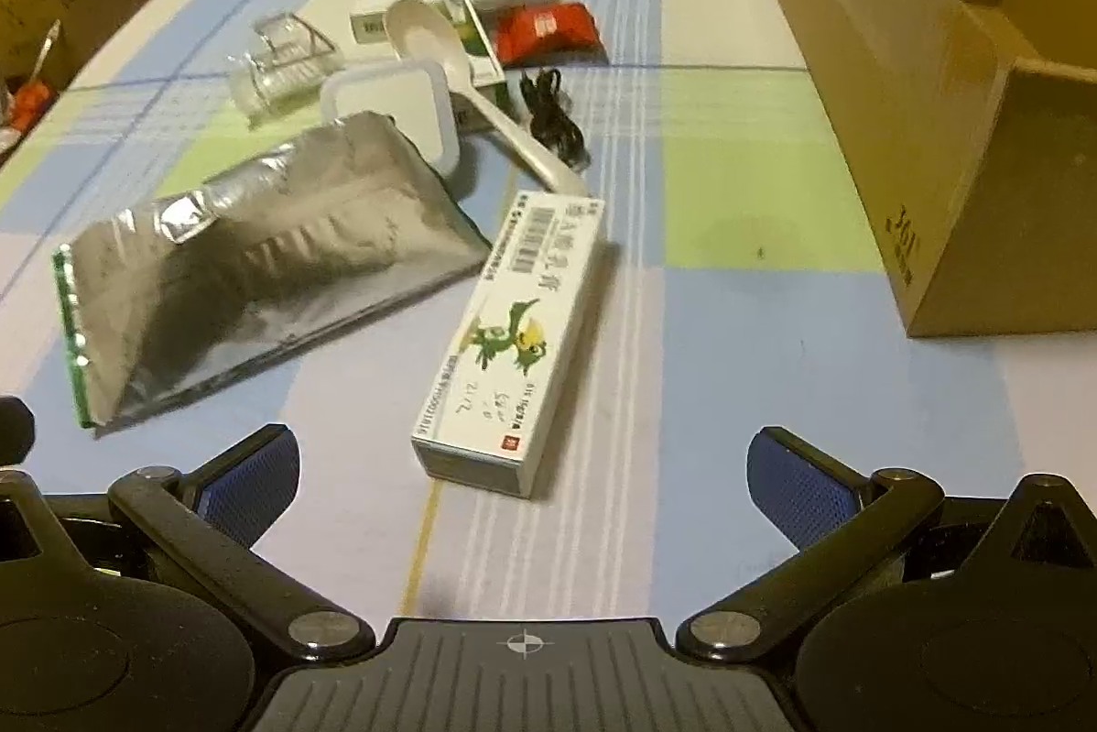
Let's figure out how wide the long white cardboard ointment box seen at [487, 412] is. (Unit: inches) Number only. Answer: 1.6
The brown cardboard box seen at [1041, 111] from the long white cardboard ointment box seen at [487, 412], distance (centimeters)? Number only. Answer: 20.7
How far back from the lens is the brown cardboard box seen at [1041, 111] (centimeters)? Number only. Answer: 16.8
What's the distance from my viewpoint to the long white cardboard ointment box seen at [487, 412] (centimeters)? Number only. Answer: 22.0
